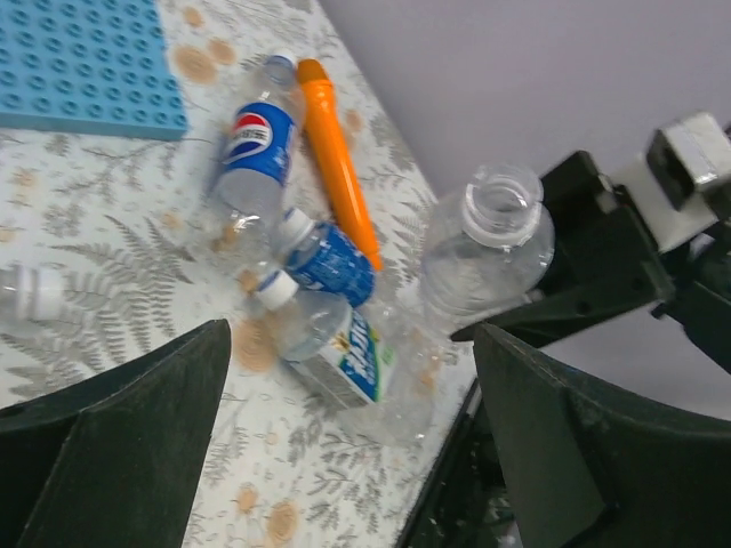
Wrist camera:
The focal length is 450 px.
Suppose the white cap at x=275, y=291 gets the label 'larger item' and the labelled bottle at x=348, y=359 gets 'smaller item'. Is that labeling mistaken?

Yes.

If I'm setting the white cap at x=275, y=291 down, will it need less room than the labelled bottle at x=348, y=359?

Yes.

